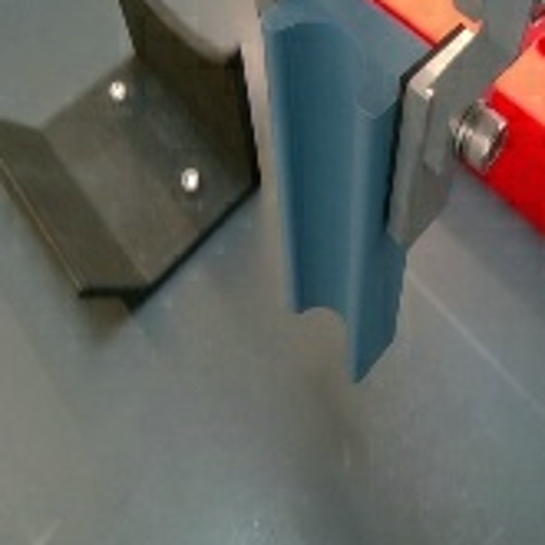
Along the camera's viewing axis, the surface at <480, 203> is two hundred seventy-seven millimetres out.
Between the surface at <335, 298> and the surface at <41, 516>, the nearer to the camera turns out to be the surface at <335, 298>.
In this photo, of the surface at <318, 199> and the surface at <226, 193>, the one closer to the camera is the surface at <318, 199>.
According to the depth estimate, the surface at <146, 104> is three hundred twenty-four millimetres from the camera.
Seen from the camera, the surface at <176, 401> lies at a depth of two hundred fifty-one millimetres.
